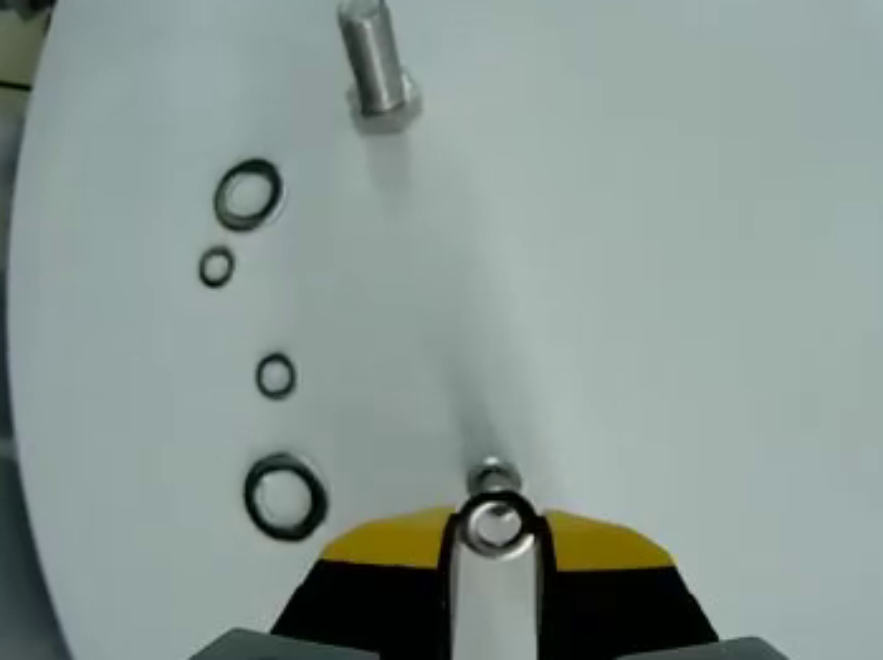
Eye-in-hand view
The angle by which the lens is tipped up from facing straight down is 12 degrees.
